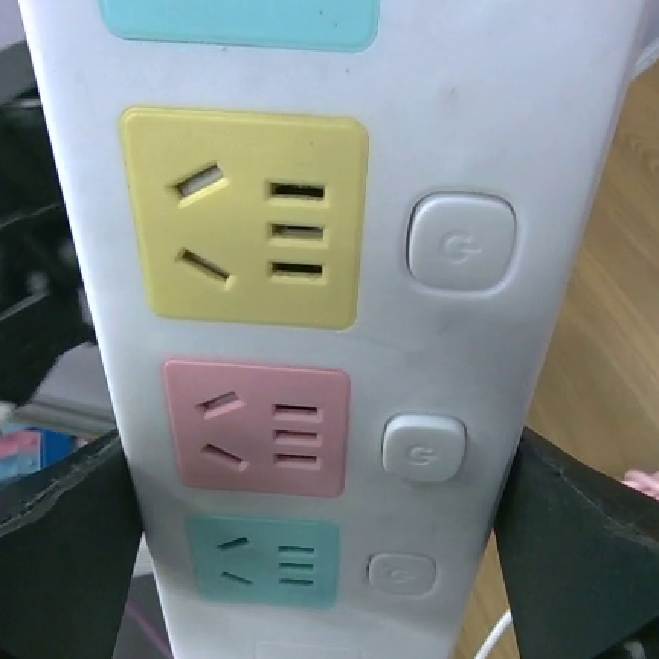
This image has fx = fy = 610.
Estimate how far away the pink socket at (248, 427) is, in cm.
11.2
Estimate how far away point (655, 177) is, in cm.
53.6
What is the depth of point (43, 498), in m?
0.094
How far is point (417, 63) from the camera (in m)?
0.075
